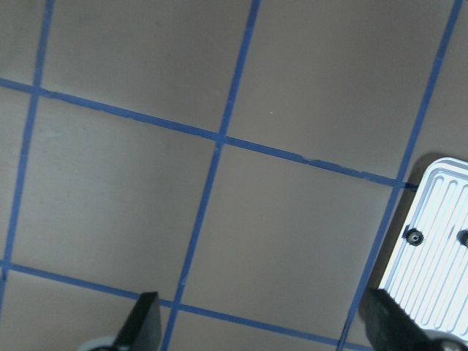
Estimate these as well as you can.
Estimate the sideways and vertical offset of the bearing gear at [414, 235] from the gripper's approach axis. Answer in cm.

22 cm to the right, 5 cm down

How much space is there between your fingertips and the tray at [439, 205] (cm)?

around 39 cm

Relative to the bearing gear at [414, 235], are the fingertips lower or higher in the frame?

lower

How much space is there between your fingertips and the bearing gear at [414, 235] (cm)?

around 36 cm

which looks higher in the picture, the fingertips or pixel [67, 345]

the fingertips

